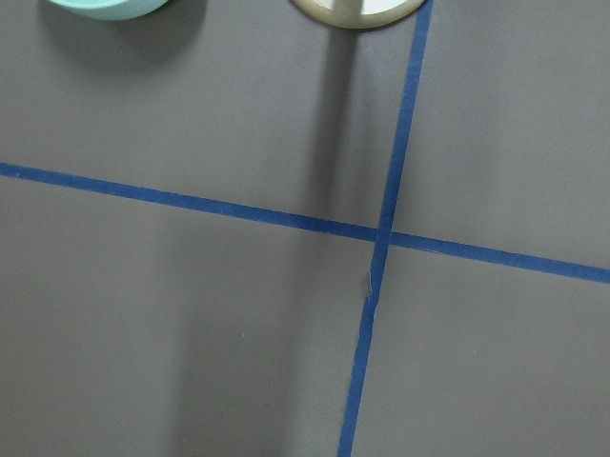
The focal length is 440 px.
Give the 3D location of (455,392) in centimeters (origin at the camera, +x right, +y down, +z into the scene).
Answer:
(10.8, 12.0, 32.0)

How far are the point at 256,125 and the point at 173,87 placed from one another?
0.234ft

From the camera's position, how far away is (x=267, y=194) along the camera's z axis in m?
0.332

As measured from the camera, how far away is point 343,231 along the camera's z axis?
0.328 m

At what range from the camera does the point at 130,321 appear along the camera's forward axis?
0.336m

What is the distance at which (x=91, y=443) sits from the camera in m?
0.335

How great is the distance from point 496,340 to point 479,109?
169mm

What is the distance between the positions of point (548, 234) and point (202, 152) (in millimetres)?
262

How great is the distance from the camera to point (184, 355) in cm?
33.3

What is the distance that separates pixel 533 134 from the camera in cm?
32.1

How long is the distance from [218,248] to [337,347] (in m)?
0.116

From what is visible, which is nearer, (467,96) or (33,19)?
(467,96)

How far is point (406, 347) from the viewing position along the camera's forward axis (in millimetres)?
323

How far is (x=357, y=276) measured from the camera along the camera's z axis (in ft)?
1.070

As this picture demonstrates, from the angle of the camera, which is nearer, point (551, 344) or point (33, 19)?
point (551, 344)

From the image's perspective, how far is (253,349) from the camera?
330mm

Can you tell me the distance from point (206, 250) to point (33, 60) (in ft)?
0.672

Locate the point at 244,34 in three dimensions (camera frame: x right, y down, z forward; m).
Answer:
(-0.047, -0.147, 0.336)

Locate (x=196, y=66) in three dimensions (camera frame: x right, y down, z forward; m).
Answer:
(-0.084, -0.124, 0.338)

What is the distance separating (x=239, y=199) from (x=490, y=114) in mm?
195
